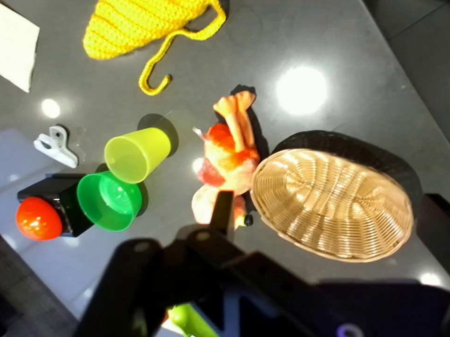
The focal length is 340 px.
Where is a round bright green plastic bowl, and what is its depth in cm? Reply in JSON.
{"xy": [105, 208], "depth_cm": 65.9}
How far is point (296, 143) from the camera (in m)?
0.51
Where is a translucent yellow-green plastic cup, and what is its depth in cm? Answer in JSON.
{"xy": [136, 154], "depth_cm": 54.7}
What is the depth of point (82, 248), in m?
0.76
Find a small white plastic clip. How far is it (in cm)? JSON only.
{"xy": [56, 149], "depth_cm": 62.6}
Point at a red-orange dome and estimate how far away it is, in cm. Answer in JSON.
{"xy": [45, 215], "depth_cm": 60.3}
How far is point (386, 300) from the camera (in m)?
0.09
